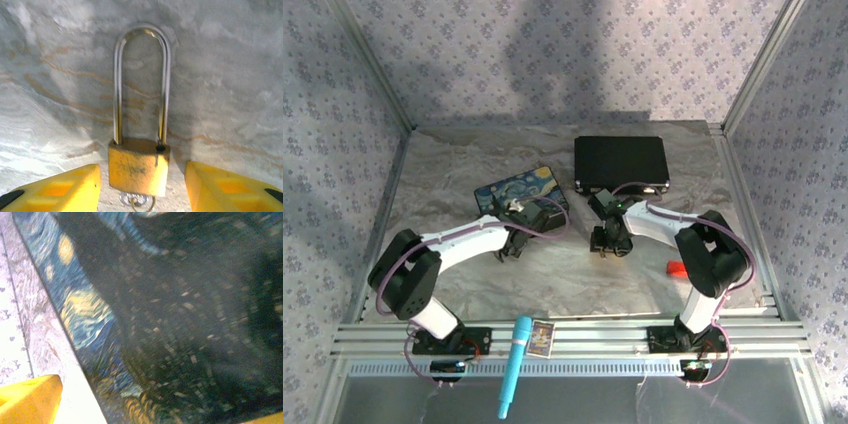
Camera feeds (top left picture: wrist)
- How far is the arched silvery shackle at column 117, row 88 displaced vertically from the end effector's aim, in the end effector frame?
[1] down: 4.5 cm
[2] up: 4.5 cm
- 2
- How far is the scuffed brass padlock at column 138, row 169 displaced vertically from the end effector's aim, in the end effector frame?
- up: 1.0 cm
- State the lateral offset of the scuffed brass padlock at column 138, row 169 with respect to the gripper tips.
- left: 0.3 cm
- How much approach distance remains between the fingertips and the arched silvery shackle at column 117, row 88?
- 0.8 cm
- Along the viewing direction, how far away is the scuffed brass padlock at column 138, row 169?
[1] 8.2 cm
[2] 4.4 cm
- 1
